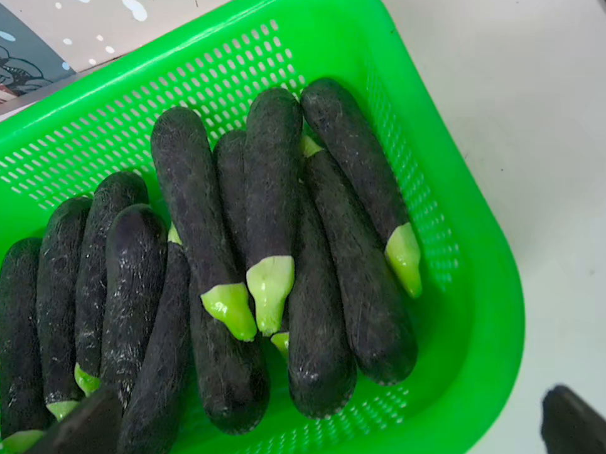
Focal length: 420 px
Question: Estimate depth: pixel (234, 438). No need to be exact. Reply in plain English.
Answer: It's roughly 274 mm from the lens.

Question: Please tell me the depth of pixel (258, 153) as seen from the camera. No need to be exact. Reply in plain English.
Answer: Depth: 276 mm.

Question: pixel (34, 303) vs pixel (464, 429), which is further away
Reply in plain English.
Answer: Pixel (34, 303) lies farther out.

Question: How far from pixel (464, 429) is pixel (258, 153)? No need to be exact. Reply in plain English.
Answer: Somewhere around 184 mm.

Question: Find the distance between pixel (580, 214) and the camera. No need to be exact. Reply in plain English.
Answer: The depth is 252 mm.

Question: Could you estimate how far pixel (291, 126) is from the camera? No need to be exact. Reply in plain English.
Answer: That's 287 mm.

